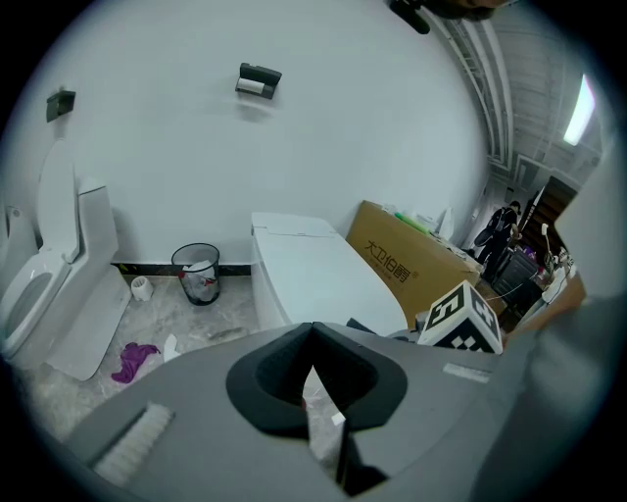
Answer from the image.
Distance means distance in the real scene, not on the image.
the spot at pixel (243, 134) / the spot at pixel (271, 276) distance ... 0.64 meters
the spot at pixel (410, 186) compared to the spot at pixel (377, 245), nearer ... the spot at pixel (377, 245)
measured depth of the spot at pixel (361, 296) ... 0.40 meters
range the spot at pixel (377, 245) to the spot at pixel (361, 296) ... 0.55 meters
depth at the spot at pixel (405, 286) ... 0.69 meters
